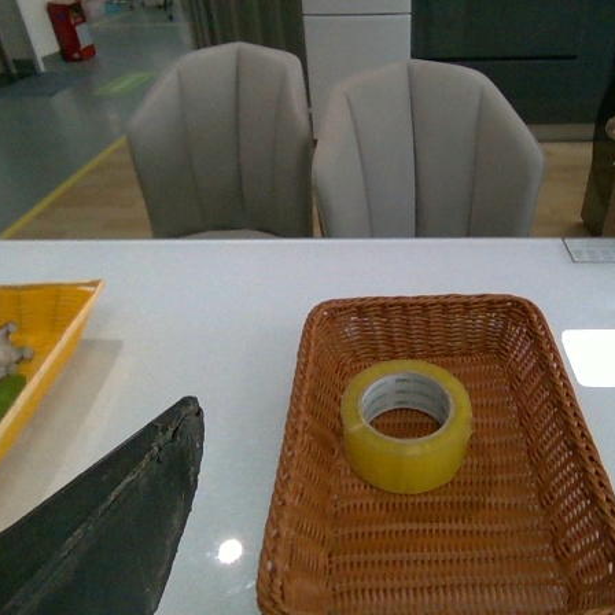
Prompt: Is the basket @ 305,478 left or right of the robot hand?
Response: left

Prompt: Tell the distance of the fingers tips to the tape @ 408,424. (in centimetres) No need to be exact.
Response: 43 cm

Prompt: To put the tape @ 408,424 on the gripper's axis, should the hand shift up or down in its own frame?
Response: down

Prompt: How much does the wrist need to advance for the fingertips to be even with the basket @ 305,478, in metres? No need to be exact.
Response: 0.22 m

